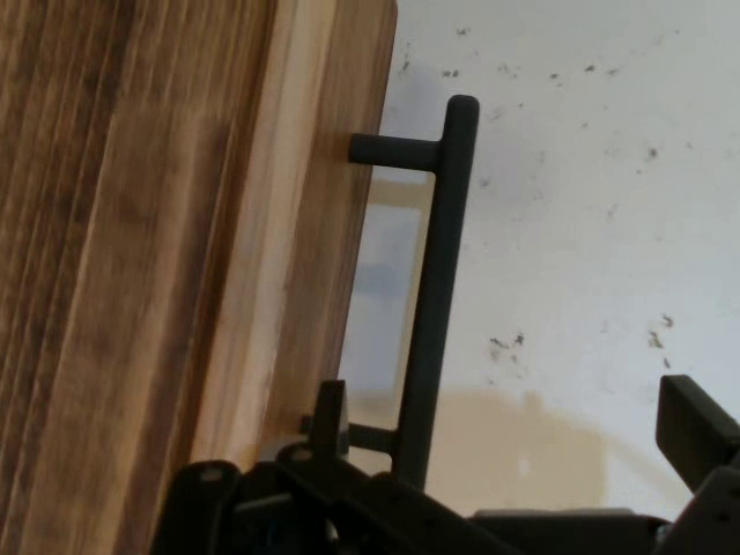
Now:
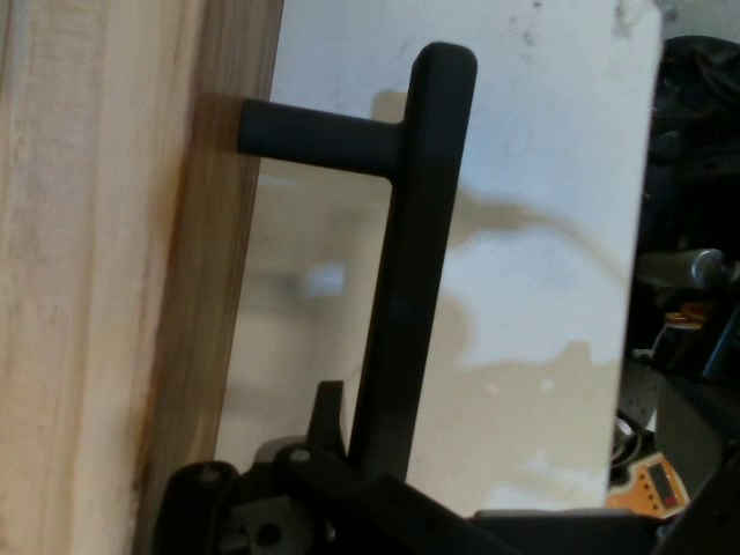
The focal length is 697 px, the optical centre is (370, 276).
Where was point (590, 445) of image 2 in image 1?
out of view
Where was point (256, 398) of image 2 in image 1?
out of view
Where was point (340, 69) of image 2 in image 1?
out of view
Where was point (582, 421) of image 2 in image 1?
out of view
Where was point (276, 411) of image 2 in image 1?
out of view
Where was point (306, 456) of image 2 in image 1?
on the gripper
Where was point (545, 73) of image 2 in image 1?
out of view
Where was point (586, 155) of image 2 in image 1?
out of view
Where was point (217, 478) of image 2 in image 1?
on the gripper
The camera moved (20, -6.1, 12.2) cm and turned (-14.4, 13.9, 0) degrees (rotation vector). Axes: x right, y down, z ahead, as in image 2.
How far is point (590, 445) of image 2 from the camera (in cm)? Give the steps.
In image 1: out of view, so can't triangulate
Estimated depth ≈ 25.2 cm
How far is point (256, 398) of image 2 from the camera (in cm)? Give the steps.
In image 1: out of view, so can't triangulate
Estimated depth ≈ 24.7 cm
